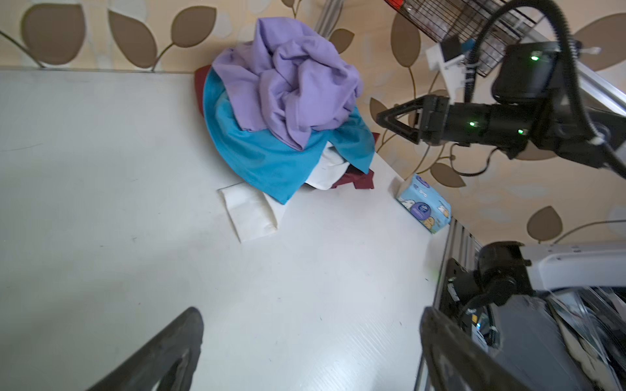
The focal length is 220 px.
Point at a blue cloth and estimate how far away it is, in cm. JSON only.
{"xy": [275, 167], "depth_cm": 37.8}
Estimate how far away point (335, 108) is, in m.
0.403
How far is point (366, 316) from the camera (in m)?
0.347
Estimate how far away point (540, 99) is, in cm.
29.7
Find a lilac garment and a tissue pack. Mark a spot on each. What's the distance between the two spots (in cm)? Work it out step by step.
Lilac garment: pixel (294, 88), depth ~ 39.1 cm
Tissue pack: pixel (418, 197), depth ~ 56.7 cm
Difference in the image plane ~ 35.8 cm
Depth difference = 56.7 - 39.1 = 17.6 cm
Straight-line distance = sqrt(difference in the image plane**2 + depth difference**2) = sqrt(35.8**2 + 17.6**2) = 39.9 cm
